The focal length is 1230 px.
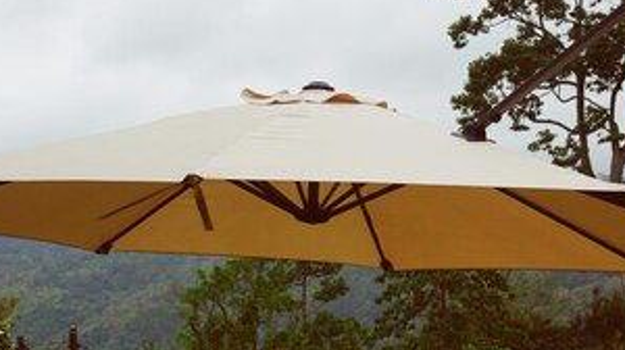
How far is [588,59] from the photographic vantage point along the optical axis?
24.7 metres

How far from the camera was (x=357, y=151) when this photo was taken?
3270 mm

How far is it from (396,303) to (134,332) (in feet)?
105

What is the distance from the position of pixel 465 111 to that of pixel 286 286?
569 centimetres

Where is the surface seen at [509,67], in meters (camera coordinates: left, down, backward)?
(-3.74, -2.05, -23.64)

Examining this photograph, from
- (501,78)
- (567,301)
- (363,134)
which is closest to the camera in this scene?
(363,134)

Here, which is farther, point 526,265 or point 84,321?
point 84,321

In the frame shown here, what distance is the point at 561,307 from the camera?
181 feet

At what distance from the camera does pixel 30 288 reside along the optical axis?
65.3m

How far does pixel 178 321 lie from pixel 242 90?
168ft

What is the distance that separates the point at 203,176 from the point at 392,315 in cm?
2208

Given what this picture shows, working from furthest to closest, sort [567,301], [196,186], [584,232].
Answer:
[567,301], [584,232], [196,186]

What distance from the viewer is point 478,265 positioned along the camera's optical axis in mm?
5065

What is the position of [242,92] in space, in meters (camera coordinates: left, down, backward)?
(0.23, -0.27, -4.02)

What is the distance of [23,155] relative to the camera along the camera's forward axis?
141 inches

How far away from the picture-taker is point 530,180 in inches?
123

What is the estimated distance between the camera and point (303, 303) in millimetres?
27556

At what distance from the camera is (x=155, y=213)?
5166 mm

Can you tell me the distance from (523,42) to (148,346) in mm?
10755

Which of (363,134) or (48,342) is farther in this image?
(48,342)

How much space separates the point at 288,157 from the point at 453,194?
70.7 inches

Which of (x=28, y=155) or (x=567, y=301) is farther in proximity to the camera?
(x=567, y=301)

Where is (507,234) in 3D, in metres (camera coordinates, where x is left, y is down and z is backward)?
(-0.76, 0.23, -4.87)
